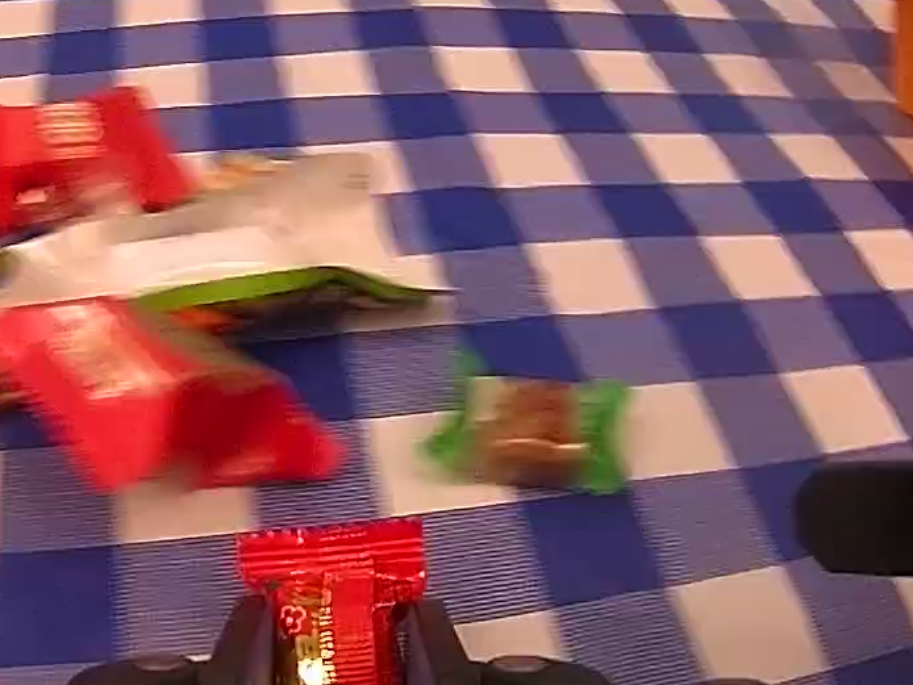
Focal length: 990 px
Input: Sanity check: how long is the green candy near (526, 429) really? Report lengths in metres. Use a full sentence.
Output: Based on the photo, the length of the green candy near (526, 429) is estimated at 0.041m.
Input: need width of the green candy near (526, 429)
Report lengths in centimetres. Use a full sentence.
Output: For the green candy near (526, 429), the width is 2.4cm.
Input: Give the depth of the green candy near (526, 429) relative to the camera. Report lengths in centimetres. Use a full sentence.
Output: In this image, the depth of the green candy near (526, 429) is roughly 20.3cm.
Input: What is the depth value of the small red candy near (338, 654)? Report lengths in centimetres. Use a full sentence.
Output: In this image, the depth of the small red candy near (338, 654) is roughly 14.4cm.
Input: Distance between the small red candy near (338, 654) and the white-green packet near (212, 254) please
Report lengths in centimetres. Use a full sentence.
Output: The small red candy near (338, 654) and the white-green packet near (212, 254) are 10.9cm apart.
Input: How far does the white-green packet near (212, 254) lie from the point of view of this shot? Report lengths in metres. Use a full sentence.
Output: The range from the camera to the white-green packet near (212, 254) is 0.223m.
